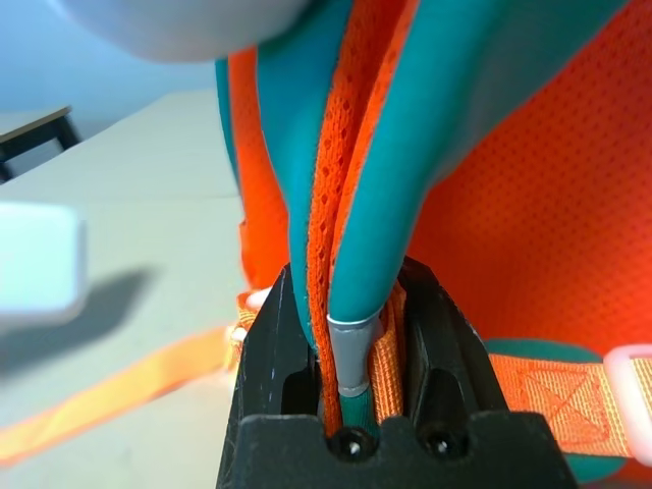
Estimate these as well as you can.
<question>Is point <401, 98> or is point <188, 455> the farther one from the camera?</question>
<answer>Point <188, 455>.</answer>
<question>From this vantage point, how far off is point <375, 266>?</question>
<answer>7.0 cm.</answer>
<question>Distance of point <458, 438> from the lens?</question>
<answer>6.2 cm.</answer>
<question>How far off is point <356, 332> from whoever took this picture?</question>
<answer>7.7 cm.</answer>
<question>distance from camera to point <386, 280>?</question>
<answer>7.3 cm.</answer>
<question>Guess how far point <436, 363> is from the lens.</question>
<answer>7.7 cm.</answer>
